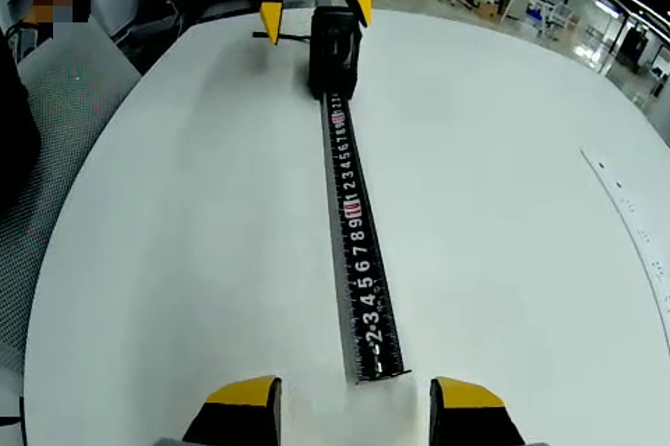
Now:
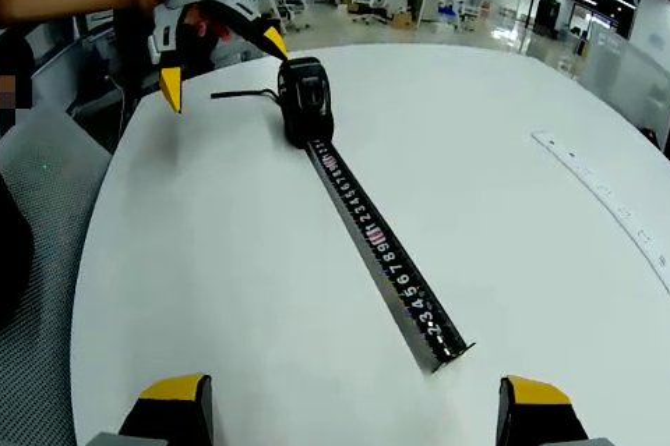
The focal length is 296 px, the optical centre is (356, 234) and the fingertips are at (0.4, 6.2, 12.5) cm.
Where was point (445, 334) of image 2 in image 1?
[385, 345]
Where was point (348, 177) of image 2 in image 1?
[349, 138]
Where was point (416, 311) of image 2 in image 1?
[362, 308]
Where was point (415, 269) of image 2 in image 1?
[379, 259]
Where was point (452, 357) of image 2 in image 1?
[383, 376]
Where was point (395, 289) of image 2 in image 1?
[348, 275]
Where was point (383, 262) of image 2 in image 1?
[347, 240]
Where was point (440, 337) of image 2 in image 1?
[378, 347]
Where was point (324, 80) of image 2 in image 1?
[354, 32]
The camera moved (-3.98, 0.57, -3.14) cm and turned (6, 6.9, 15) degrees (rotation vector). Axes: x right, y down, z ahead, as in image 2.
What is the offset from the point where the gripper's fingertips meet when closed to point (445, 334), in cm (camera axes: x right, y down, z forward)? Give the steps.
Same point in image 1: (385, 345)
Lens distortion: too large to triangulate
Estimated depth ≈ 16.4 cm
Right of the camera ≈ 5.3 cm
Down from the camera ≈ 5.9 cm
Offset = (right, down, depth) - fingertips = (5.3, 5.9, 16.4) - (0.4, 6.2, 12.5) = (4.9, -0.3, 3.9) cm
If I closed now, would that point be between the fingertips? no
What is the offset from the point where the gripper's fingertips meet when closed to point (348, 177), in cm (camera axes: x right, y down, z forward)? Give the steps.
Same point in image 1: (349, 138)
Lens distortion: small
With the camera's turn undone = (349, 138) rotated by (-6, -6.9, -15) degrees = (294, 179)
Disparity in x = 294 - 348 = -54 px
Pixels from centre = 294 - 356 = -62 px
Depth = (focal length * move right - pixels from centre * move ahead) / disparity = (296 * (-3.98) - (-62) * (-3.14)) / (-54) = (-1178.08 - 194.68) / (-54) = -1372.76 / (-54) = 25.4 cm
Right of the camera = (x - centre x) * depth / focal length = (348 - 356) * 25.4 / 296 = -0.7 cm
Down from the camera = (y - centre y) * depth / focal length = (177 - 234) * 25.4 / 296 = -4.9 cm
Offset = (right, down, depth) - fingertips = (-0.7, -4.9, 25.4) - (0.4, 6.2, 12.5) = (-1.1, -11.1, 12.9) cm
If I closed now, would that point be between the fingertips? no
